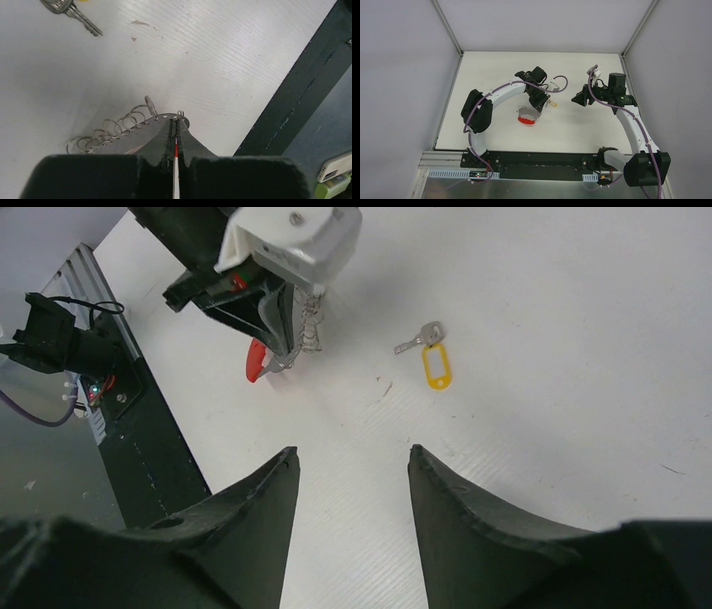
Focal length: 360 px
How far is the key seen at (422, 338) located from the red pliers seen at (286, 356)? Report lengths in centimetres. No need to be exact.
14
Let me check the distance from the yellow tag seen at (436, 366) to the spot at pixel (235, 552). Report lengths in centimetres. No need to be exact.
30
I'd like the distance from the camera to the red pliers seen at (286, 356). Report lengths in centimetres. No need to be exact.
32
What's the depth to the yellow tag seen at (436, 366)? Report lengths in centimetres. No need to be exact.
35
